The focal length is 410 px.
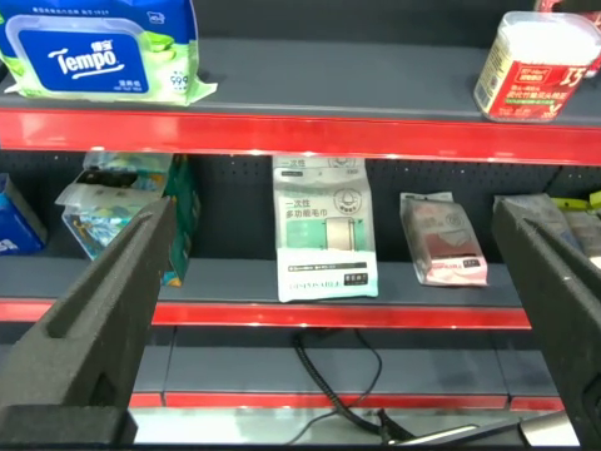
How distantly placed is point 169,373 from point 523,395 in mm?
910

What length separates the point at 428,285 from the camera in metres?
0.747

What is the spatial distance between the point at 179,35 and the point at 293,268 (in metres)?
0.435

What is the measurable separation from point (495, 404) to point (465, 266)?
0.536 meters

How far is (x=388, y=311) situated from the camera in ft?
2.358

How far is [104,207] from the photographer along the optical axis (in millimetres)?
585

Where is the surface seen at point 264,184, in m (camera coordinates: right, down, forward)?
(-0.075, -0.084, 0.859)

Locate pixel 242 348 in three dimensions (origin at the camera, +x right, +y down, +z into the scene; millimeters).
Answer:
(-152, 323, 1058)

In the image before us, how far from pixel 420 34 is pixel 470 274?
1.406 feet

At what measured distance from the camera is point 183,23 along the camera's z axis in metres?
0.336

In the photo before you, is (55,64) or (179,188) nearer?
(55,64)

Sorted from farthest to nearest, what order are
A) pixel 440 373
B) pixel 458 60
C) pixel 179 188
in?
1. pixel 440 373
2. pixel 179 188
3. pixel 458 60

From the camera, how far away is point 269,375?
1.029 meters

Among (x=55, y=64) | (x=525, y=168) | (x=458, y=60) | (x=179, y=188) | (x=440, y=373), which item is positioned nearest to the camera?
(x=55, y=64)

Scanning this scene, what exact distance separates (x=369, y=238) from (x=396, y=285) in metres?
0.105

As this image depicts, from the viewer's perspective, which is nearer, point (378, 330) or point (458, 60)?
point (458, 60)

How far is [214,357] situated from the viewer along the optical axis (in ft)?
3.433

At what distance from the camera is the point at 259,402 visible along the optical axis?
3.362 feet

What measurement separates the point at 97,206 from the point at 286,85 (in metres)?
0.339

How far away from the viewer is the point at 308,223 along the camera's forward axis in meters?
0.715

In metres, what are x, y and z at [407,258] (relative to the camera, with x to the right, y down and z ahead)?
(0.209, 0.065, 0.789)

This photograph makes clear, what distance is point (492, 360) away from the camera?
1.070 metres

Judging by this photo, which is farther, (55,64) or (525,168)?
(525,168)
